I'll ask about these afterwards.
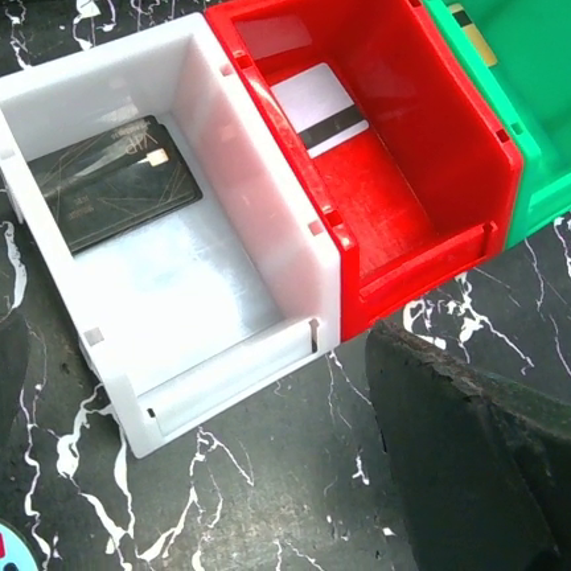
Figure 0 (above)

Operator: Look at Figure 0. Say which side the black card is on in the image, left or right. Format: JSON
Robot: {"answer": "left"}
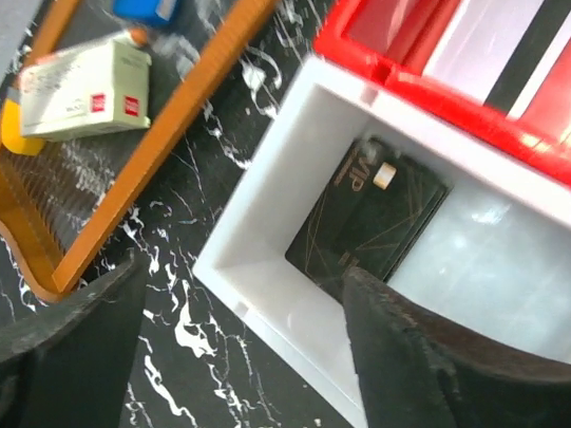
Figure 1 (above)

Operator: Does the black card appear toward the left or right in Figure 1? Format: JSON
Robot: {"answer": "right"}
